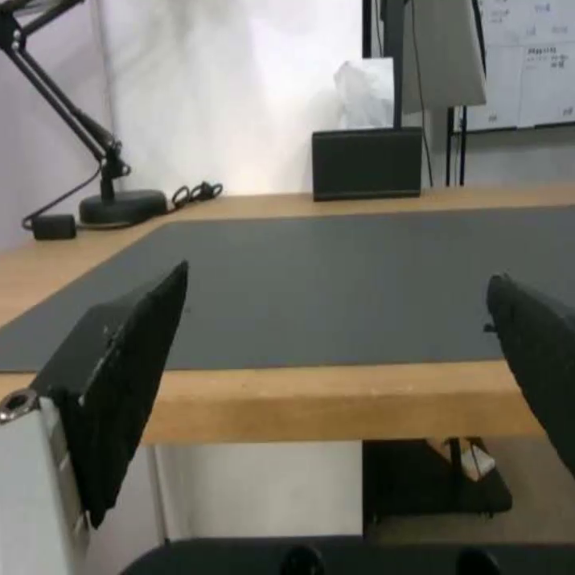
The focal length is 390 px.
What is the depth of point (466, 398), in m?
0.214
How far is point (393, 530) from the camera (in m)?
1.134
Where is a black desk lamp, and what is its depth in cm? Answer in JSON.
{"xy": [128, 207], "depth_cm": 64.6}
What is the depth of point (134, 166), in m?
0.857
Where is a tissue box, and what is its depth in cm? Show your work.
Location: (367, 163)
Endpoints: (313, 166), (421, 161)
Size in the image = sqrt((421 - 313)^2 + (166 - 161)^2) = 108 px
True size: about 19.5 cm
Distance from the camera = focal length * true size / size in the image = 390 * 19.5 / 108 = 70.4 cm
